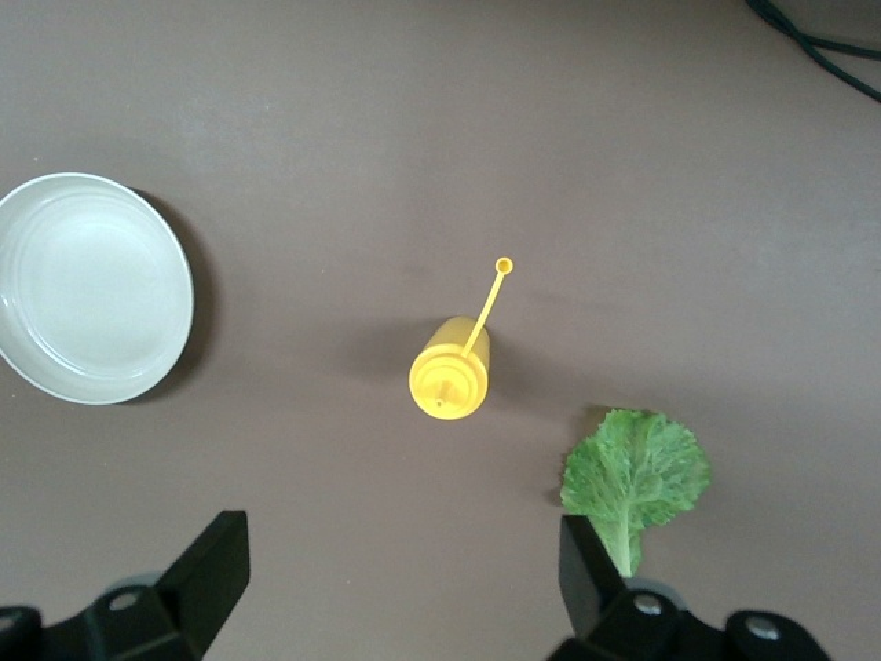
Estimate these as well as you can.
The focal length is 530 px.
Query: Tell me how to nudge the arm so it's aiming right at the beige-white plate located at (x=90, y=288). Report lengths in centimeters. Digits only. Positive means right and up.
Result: (-30.4, 6.3)
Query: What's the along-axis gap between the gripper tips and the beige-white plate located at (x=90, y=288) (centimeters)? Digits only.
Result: 32.2
